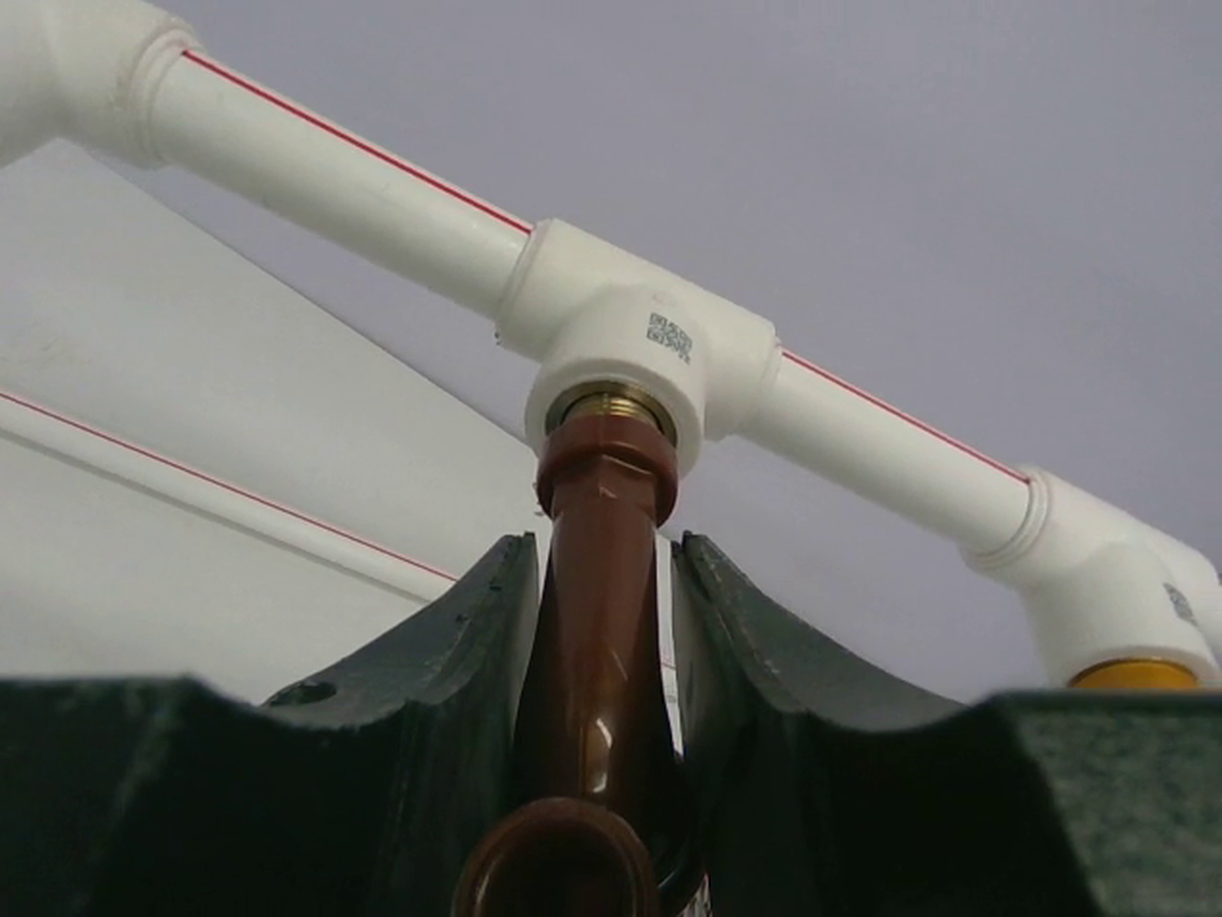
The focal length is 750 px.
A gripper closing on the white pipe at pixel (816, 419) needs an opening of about 24 millimetres.
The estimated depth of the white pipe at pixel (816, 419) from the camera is 189 millimetres.
